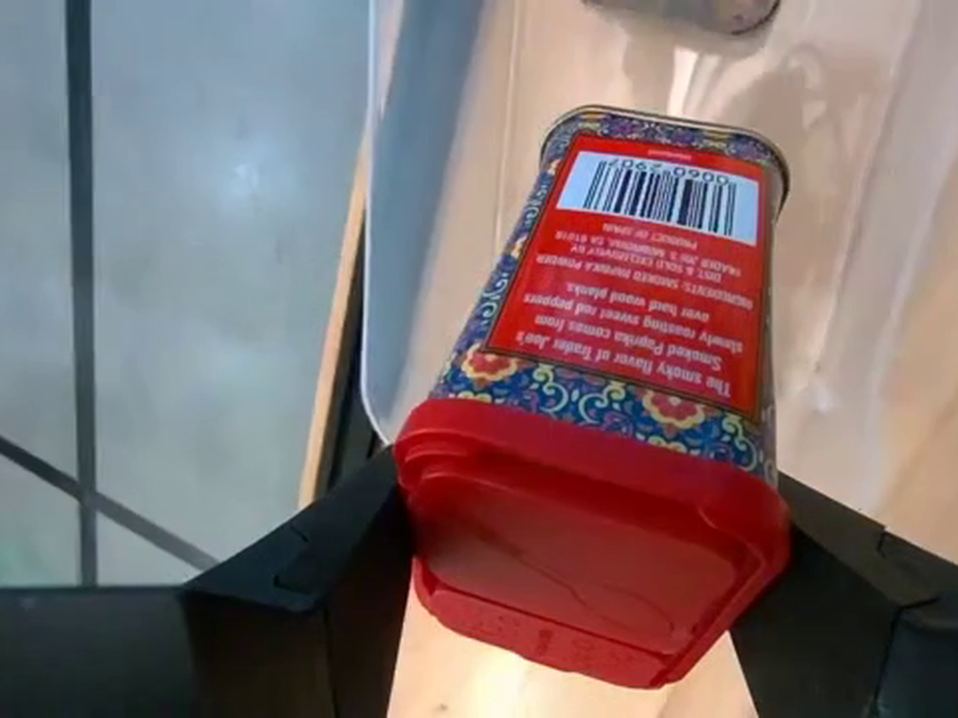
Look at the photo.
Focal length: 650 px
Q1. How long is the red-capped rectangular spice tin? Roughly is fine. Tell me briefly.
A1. 4 inches.

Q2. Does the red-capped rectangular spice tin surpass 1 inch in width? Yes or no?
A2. Yes

